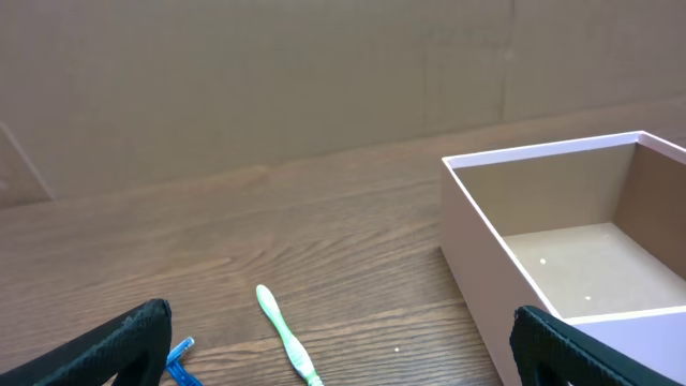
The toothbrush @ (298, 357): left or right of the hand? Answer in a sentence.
Relative to the end effector, the toothbrush @ (298, 357) falls on the left.
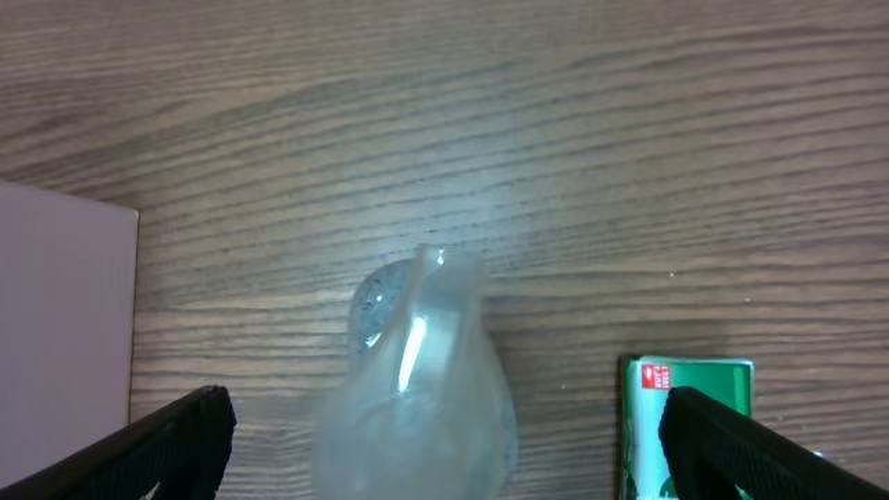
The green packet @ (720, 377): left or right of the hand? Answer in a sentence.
Relative to the end effector, the green packet @ (720, 377) falls on the right.
